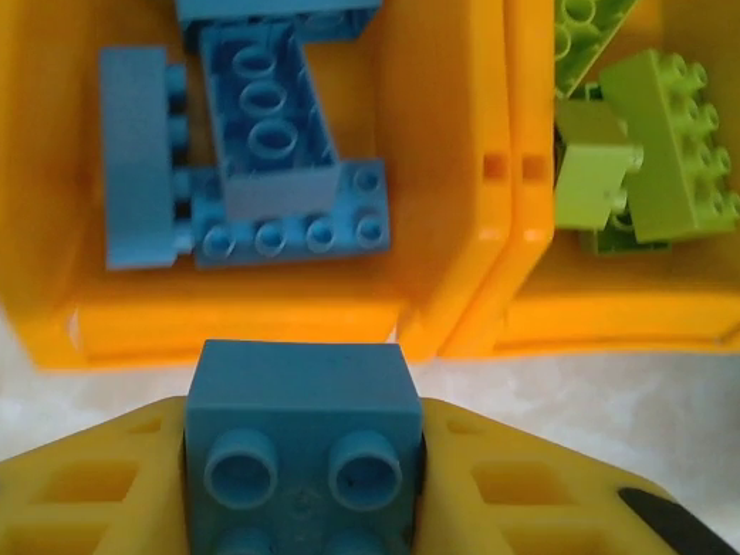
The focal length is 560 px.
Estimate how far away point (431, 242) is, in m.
0.154
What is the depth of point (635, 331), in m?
0.179
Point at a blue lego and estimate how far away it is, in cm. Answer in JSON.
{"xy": [301, 419], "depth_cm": 7.5}
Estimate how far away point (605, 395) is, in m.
0.220
